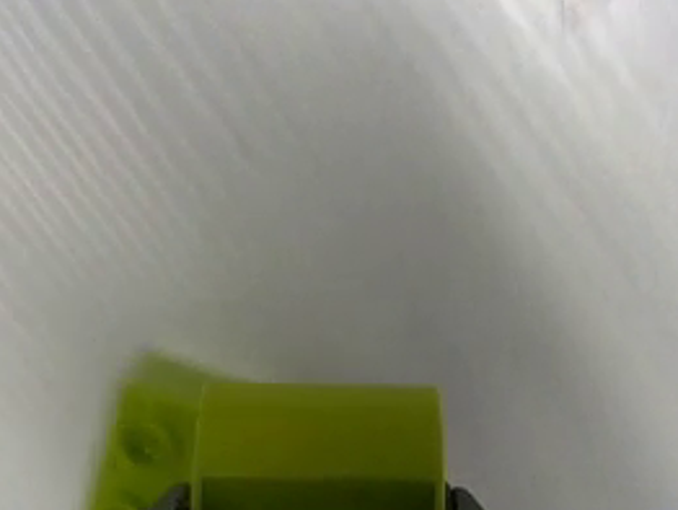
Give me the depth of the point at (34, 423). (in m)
0.195 meters or so.
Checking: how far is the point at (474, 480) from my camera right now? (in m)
Roughly 0.191 meters from the viewpoint.
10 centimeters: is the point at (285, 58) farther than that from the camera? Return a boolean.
true
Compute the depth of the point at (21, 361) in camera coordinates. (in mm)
Estimated at 192 millimeters.
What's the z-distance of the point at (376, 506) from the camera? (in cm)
The point at (376, 506) sits about 13.1 centimeters away.
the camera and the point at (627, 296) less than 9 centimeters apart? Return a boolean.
false
